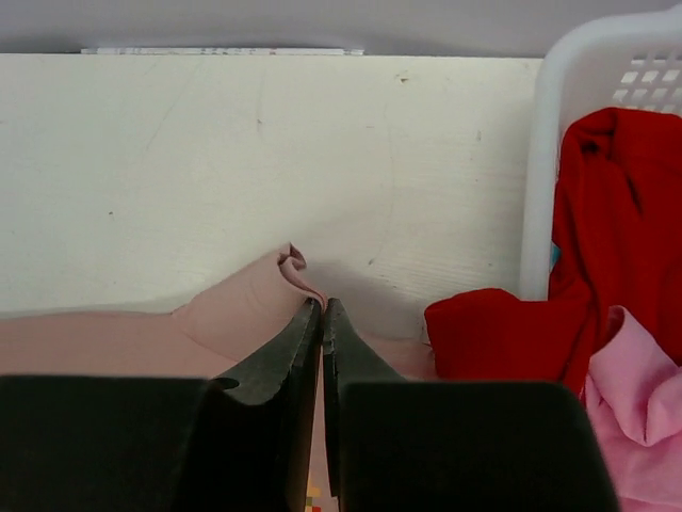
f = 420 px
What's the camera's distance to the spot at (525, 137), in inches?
I'd say 13 in.
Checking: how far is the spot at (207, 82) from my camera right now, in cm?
Maybe 40 cm.
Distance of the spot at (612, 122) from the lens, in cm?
Close to 25 cm.
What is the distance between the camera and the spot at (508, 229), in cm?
32 cm, roughly.
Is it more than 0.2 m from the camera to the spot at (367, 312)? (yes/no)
yes
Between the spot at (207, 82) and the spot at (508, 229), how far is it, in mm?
310 mm
